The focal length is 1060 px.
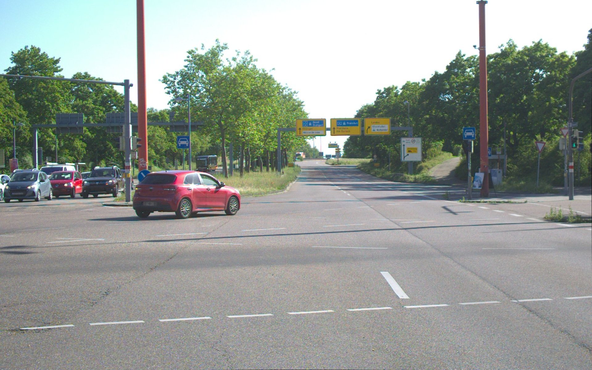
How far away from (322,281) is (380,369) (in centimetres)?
615

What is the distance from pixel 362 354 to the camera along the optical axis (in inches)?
353

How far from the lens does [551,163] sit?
7752 centimetres

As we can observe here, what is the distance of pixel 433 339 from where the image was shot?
976 cm

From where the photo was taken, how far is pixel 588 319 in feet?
36.0

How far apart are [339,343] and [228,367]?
4.65 ft

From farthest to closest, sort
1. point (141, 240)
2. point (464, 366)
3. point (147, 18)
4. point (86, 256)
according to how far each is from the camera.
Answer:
point (147, 18)
point (141, 240)
point (86, 256)
point (464, 366)

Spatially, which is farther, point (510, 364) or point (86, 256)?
point (86, 256)

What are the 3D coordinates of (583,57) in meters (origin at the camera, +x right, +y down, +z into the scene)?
(19.61, -8.34, 71.64)

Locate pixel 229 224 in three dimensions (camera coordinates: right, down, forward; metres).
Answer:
(-1.73, 1.14, 28.27)

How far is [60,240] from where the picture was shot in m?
21.7

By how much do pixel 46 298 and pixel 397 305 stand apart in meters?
4.14

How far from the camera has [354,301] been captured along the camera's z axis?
12.3 m

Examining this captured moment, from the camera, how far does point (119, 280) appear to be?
14432 millimetres

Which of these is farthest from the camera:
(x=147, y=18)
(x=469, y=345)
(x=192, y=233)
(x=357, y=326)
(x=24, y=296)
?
(x=147, y=18)

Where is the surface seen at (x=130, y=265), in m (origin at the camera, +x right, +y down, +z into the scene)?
(-2.55, 1.31, 16.50)

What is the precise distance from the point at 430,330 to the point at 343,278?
464 cm

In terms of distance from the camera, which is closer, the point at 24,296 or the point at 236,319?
the point at 236,319

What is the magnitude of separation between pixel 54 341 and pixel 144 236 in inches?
531

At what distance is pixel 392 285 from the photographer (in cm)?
1396

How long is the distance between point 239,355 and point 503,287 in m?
5.73

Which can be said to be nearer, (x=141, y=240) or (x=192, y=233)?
(x=141, y=240)

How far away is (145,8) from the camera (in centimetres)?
4791
